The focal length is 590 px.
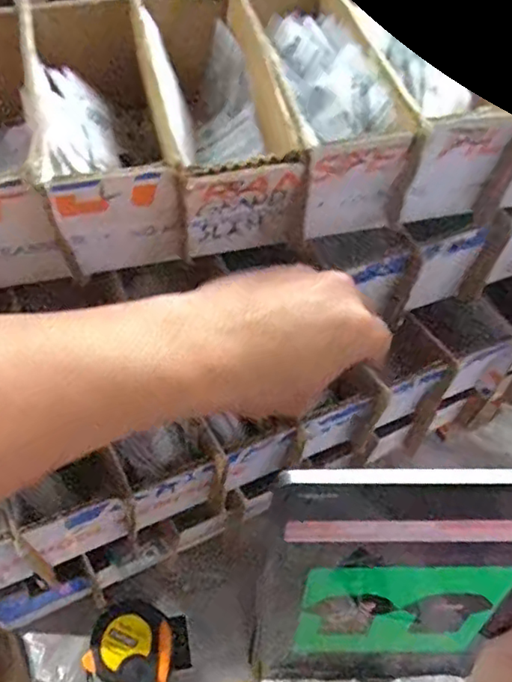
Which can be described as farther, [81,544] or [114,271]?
[81,544]

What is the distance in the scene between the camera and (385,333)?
304 mm

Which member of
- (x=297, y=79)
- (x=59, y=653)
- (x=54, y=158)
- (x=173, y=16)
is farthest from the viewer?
(x=173, y=16)

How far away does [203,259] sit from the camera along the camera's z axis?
35.4 centimetres

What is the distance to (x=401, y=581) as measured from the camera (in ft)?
1.092

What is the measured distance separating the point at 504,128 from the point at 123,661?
46.9cm

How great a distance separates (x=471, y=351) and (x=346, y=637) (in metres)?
0.221

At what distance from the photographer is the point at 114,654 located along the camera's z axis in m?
0.471

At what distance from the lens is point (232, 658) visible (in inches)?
20.21

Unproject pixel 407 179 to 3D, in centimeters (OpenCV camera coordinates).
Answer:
(8.2, -8.7, 33.4)

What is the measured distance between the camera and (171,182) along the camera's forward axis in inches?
11.54

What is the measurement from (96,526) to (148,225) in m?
0.196

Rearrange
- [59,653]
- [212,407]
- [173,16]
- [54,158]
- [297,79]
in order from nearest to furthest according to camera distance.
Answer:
[212,407] → [54,158] → [297,79] → [59,653] → [173,16]

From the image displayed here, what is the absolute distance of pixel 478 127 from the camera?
0.322 meters

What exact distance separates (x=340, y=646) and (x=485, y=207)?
0.303m

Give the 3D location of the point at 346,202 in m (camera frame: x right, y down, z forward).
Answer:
(0.052, -0.080, 0.353)

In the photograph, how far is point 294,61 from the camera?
0.385 m

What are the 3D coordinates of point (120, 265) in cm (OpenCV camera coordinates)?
(-7.9, -4.3, 34.3)

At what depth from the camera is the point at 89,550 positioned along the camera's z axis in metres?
0.398

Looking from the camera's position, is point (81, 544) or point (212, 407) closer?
point (212, 407)

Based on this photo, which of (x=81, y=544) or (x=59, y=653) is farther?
(x=59, y=653)

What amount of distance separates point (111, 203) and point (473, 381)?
33.4 centimetres

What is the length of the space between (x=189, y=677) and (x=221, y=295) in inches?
15.21
